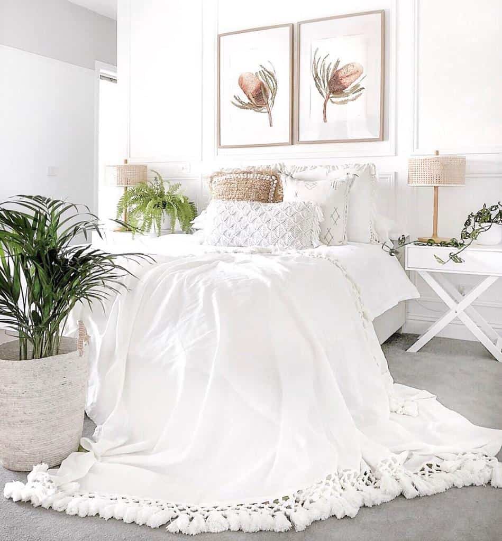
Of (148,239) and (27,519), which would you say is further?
(148,239)

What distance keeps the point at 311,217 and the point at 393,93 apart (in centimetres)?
123

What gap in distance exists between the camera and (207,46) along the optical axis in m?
4.57

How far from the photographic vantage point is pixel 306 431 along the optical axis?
186 centimetres

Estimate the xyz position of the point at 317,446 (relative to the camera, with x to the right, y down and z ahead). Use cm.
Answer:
(21, 55, 185)

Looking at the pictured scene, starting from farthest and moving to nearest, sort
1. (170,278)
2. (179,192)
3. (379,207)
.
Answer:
(179,192)
(379,207)
(170,278)

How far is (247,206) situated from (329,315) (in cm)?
124

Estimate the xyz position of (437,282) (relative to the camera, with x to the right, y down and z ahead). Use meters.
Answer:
(1.14, 0.07, 3.64)

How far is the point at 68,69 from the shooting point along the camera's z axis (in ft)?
18.0

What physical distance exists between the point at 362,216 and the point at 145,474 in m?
2.25

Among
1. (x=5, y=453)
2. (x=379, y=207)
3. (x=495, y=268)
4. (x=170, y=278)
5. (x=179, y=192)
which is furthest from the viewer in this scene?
(x=179, y=192)

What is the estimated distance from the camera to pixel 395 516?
1.69 metres

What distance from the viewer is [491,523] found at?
1.66 m

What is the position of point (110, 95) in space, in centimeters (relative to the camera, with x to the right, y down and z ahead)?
(-144, -181, 611)

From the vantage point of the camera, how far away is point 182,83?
15.4ft

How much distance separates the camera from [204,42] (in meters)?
4.58

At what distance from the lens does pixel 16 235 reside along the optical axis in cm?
186

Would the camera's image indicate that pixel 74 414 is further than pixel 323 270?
No

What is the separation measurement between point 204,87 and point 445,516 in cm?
372

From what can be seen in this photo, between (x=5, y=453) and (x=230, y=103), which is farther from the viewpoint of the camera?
(x=230, y=103)

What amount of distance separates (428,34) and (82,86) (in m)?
3.32

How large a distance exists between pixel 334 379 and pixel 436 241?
71.5 inches

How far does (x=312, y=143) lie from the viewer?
421cm
